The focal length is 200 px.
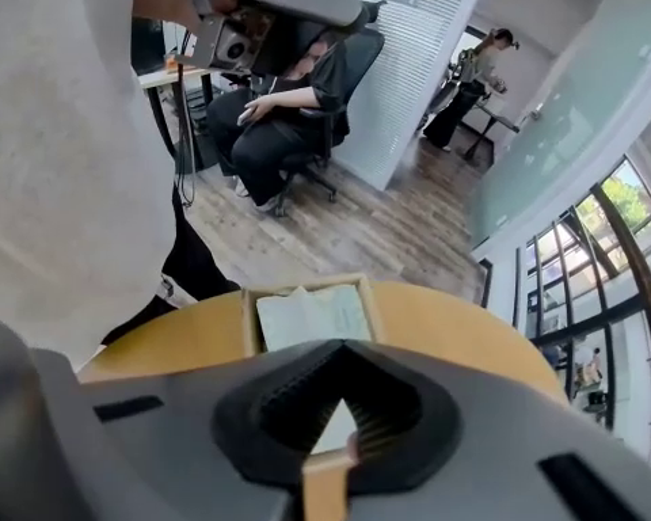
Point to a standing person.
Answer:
(483,64)

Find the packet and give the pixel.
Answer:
(312, 315)

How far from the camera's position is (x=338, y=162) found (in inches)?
63.05

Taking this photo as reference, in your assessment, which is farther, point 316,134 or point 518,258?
point 518,258

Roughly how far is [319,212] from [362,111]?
30.91 inches

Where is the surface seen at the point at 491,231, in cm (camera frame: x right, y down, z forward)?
(118.6, -18.9, 119.3)

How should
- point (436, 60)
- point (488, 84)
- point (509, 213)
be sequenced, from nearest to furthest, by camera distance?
point (436, 60)
point (509, 213)
point (488, 84)

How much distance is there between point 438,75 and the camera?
0.80 metres

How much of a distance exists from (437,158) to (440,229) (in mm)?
1182

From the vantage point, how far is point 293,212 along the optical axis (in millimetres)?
1341

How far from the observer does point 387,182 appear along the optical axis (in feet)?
4.89

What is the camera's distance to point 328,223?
4.359 ft

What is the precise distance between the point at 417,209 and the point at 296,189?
95.7cm

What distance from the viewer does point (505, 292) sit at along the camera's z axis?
1135 mm

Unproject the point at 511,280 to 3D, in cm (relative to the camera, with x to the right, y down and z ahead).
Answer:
(130.7, 16.8, 112.6)

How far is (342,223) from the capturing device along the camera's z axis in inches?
52.81

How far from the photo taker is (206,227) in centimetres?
122.8

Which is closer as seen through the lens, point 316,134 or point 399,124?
point 316,134

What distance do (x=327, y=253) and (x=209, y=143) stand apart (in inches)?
62.91

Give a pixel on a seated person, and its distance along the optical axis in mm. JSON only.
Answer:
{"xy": [294, 101], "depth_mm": 732}
